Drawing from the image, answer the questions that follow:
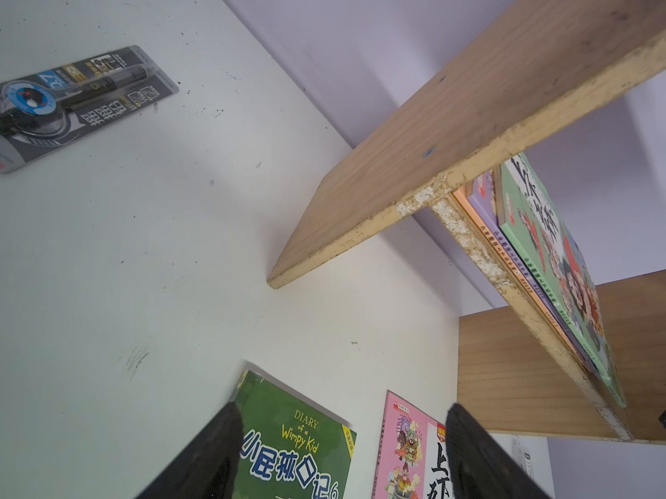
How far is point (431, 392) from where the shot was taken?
1.436ft

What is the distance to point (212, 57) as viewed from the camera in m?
0.382

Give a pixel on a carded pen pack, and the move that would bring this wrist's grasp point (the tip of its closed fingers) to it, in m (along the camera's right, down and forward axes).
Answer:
(55,103), offset (-0.236, -0.168, 0.153)

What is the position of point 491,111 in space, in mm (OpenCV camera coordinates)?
(93, -76, 162)

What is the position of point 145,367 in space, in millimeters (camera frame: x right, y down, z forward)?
(-147, 88, 224)

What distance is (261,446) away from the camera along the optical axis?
9.80 inches

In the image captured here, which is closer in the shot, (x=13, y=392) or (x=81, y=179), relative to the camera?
(x=13, y=392)

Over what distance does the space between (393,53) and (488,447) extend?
48.5 cm

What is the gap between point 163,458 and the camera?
0.694 ft

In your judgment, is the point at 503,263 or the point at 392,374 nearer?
the point at 503,263

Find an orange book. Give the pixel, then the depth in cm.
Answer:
[462,200], 17.3 cm

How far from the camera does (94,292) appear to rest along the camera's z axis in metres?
0.221

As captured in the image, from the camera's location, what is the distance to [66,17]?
0.280 m

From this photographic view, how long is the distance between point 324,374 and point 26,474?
232mm

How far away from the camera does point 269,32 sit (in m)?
0.459

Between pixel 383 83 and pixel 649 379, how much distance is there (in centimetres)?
51.5

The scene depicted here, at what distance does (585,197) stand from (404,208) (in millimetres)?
506

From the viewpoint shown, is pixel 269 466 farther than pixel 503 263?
Yes

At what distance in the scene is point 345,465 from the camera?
11.53 inches
